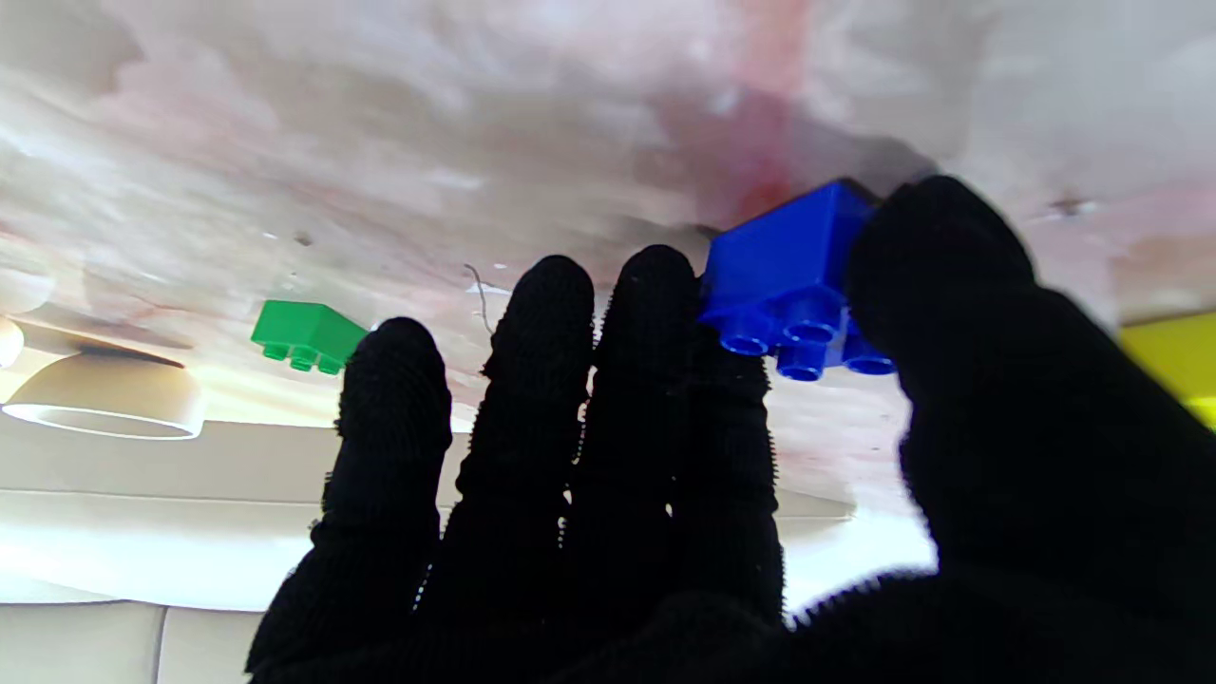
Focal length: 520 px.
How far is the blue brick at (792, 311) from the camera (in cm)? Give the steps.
Real size ≈ 3.7 cm
Edge pixels: (779, 206), (801, 380)
Apparent size = √((801 - 779)² + (380 - 206)²) = 175 px
Depth = focal length · real size / apparent size = 520 · 3.7 / 175 = 11.0 cm
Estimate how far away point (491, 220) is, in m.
0.13
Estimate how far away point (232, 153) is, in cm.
12.2
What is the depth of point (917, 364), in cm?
6.8
